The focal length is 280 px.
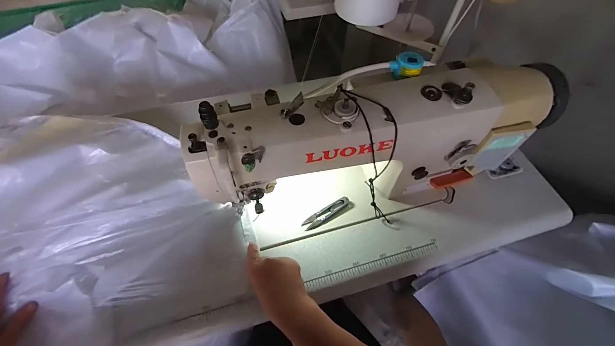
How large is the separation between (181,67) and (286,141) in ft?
2.29

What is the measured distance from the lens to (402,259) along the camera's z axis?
19.44 inches

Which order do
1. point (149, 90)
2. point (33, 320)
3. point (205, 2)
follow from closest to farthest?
point (33, 320), point (149, 90), point (205, 2)

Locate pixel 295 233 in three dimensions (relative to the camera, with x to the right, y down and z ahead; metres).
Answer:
(-0.021, 0.112, 0.513)

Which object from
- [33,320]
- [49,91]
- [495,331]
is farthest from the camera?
[49,91]

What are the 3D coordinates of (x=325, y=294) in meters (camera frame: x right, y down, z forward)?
(0.032, 0.219, 0.501)

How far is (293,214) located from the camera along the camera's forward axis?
0.54 meters

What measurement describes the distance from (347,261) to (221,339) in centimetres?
23.4

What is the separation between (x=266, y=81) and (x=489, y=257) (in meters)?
0.89

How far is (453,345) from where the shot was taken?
2.405 ft

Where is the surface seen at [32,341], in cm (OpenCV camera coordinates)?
(-41.2, 25.3, 41.7)

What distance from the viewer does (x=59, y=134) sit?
1.664 ft

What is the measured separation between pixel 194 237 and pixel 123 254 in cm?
10.7

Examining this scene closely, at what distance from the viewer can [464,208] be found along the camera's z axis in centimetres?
54.8

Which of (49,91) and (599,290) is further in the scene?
(49,91)

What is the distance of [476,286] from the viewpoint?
71.5cm

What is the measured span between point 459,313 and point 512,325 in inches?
4.47

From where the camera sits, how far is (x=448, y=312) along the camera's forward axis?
0.73 metres

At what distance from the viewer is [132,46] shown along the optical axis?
95.5cm

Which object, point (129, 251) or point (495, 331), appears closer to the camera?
point (129, 251)

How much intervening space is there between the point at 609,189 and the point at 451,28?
49.2 centimetres

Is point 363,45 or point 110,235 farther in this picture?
point 363,45

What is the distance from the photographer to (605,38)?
0.68 meters
